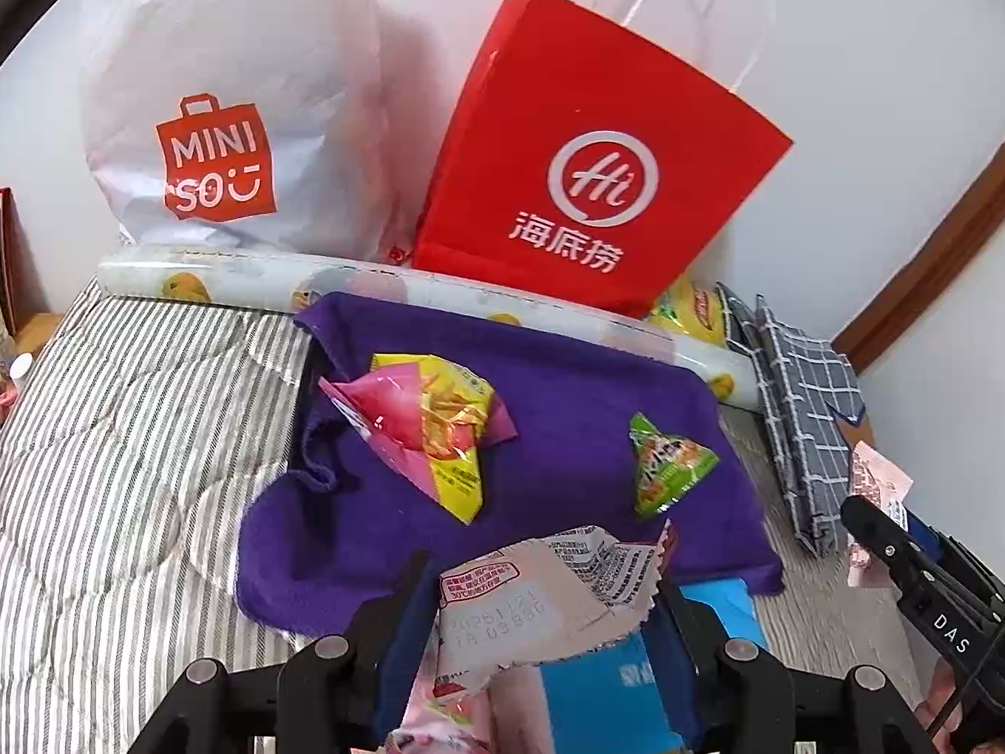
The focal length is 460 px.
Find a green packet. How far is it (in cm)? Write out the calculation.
Position in the image: (673, 464)
Endpoints: (636, 511), (677, 436)
Span in the image = √((677 − 636)² + (511 − 436)²) = 85 px
Physical span ≈ 6.2 cm
Distance from the camera = focal length × physical span / span in the image = 460 × 6.2 / 85 = 33.6 cm
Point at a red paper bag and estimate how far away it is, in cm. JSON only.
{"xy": [594, 160], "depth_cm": 28.9}
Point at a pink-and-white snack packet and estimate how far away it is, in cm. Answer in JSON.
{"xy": [878, 480], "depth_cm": 19.9}
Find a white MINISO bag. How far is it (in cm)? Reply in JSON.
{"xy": [262, 150], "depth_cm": 20.6}
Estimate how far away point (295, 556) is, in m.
0.177
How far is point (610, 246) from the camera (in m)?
0.355
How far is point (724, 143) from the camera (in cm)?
27.0
